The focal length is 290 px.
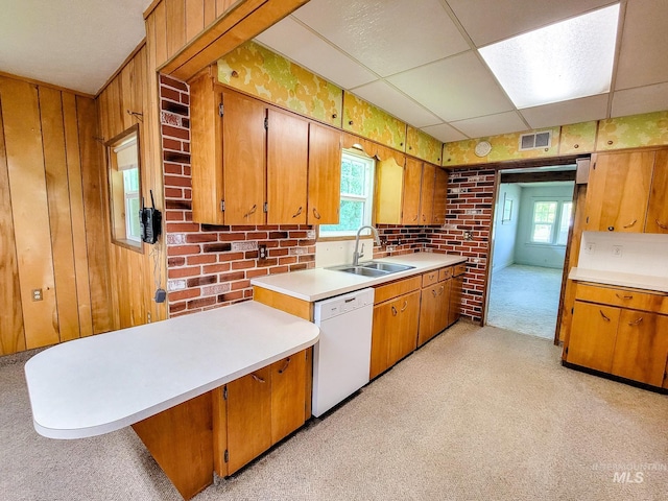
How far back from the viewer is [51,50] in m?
1.98

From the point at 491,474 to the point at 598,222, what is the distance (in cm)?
264

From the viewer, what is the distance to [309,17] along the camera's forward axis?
59.8 inches

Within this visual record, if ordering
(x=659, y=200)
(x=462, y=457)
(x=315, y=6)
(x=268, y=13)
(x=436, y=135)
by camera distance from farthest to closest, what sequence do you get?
(x=436, y=135), (x=659, y=200), (x=462, y=457), (x=315, y=6), (x=268, y=13)

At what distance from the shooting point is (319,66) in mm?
2023

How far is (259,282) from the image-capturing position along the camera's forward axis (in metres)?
2.06

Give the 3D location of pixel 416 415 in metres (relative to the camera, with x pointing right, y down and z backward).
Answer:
(0.60, 1.20, -2.07)

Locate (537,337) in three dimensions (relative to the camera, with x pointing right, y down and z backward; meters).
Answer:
(2.51, 1.08, -3.53)

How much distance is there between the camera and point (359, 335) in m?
2.15

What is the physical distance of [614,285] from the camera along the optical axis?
256cm

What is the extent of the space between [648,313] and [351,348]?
2579 mm

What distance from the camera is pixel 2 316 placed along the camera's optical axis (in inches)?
98.7

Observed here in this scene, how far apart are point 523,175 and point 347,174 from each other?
422cm

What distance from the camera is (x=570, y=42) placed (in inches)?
64.1

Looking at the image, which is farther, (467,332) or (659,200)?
(467,332)

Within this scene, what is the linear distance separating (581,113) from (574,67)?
101 cm

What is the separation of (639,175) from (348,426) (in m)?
3.41

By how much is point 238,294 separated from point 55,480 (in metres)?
1.31

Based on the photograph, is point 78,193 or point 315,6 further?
point 78,193

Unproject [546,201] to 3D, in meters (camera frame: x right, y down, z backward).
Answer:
(6.20, -1.42, -8.34)

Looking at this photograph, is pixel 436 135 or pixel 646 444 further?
pixel 436 135

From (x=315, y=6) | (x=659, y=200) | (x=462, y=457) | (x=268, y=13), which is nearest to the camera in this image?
(x=268, y=13)

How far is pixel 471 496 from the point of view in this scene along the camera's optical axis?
58.4 inches
